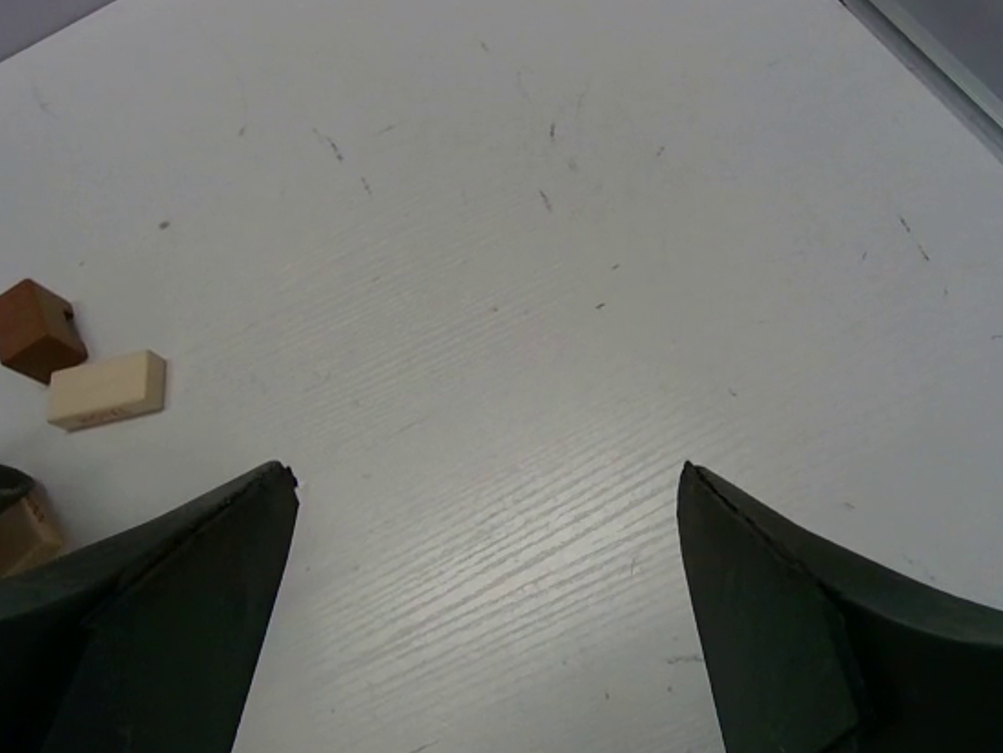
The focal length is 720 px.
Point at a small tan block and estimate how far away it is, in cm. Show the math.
Pixel: (103, 392)
Endpoints: (50, 403), (164, 378)
Size in the image = √((164 - 50)² + (403 - 378)²) = 117 px
Actual size ≈ 6.3 cm
Depth = focal length × actual size / size in the image = 720 × 6.3 / 117 = 38.8 cm
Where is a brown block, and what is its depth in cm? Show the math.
Pixel: (33, 330)
Endpoints: (10, 290), (57, 368)
Size in the image = √((57 - 10)² + (368 - 290)²) = 91 px
Actual size ≈ 5.0 cm
Depth = focal length × actual size / size in the image = 720 × 5.0 / 91 = 39.6 cm
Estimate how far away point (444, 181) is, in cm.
38.7
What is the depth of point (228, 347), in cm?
38.0
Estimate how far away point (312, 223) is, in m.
0.397
